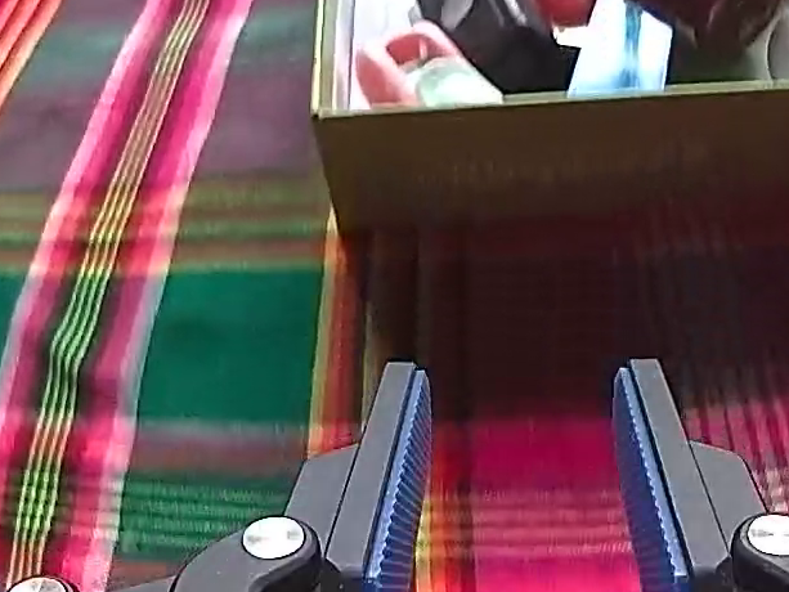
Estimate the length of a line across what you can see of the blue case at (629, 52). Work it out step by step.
True size ≈ 2.3 cm
Endpoints: (580, 44), (669, 60)
Size in pixels = √((669 − 580)² + (60 − 44)²) = 90 px
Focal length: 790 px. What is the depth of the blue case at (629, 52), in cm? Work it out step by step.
Distance from the camera = focal length × true size / size in pixels = 790 × 2.3 / 90 = 20.2 cm
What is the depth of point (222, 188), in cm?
18.3
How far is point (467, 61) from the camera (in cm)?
18.0
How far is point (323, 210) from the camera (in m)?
0.178
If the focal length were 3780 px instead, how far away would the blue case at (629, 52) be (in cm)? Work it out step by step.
Distance from the camera = focal length × true size / size in pixels = 3780 × 2.3 / 90 = 96.6 cm
